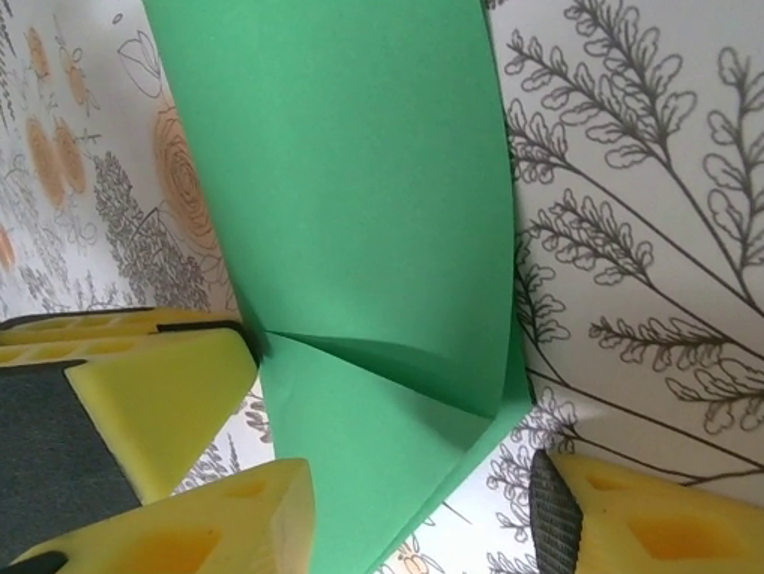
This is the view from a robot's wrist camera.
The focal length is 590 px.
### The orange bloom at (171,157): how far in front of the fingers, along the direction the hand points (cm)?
Roughly 8.8 centimetres.

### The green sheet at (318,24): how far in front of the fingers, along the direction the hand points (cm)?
Roughly 3.5 centimetres.

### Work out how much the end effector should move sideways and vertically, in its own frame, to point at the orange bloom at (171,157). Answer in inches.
Move 2.7 inches to the left and 1.1 inches up.

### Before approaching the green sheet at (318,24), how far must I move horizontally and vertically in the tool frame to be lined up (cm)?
The in-plane displacement from the gripper axis to the green sheet at (318,24) amounts to 1.7 centimetres to the left and 6.6 centimetres up.

